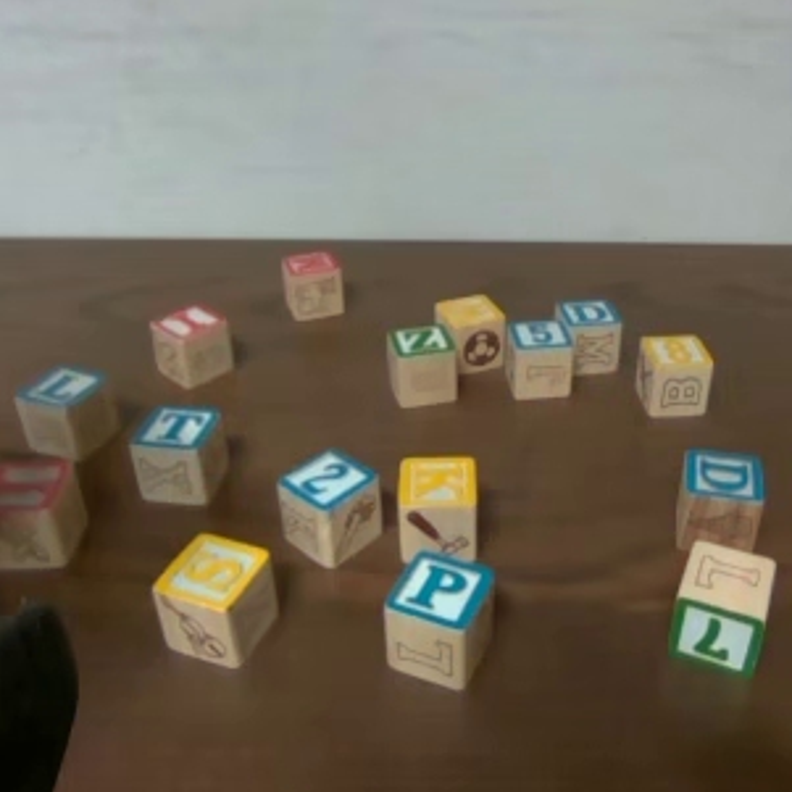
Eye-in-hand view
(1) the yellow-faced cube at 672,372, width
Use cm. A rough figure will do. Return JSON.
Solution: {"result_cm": 4}
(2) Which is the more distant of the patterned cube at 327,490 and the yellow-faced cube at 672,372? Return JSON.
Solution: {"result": "yellow-faced cube"}
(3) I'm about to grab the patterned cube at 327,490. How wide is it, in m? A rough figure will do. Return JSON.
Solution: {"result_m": 0.04}
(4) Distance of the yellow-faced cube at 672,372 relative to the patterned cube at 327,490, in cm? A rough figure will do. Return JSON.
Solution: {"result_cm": 19}
